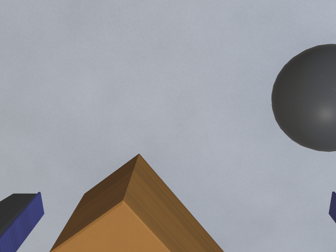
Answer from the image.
(1) I want to know how far the ball at column 331, row 97 is from the camera. Use meters.
Solution: about 0.102 m
(2) What's farther from the viewpoint: the point at column 328, row 240 or the point at column 3, row 30?
Solution: the point at column 328, row 240
(3) Determine whether the point at column 221, row 96 or the point at column 312, row 112 is closer to the camera.
Solution: the point at column 312, row 112
(4) From where this photo was taken, how far away is the point at column 46, row 3? Use meters.
Solution: about 0.136 m
(5) How far from the ball at column 331, row 97 is the point at column 46, row 3? Use meters.
Solution: about 0.122 m
(6) How far off is the point at column 277, row 134 from whoever took this picture? Use meters.
Solution: about 0.149 m
(7) The point at column 170, row 202 — depth? Use meters.
Solution: about 0.148 m
(8) Find the distance between the point at column 328, row 240 and the point at column 277, row 134. Use meters.
Solution: about 0.070 m
